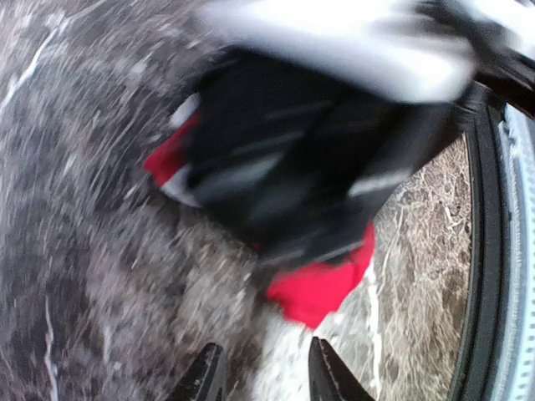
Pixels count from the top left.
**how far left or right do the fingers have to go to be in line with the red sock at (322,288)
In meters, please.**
0.022 m right.

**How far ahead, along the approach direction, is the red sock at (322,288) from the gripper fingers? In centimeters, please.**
About 2.4 cm.

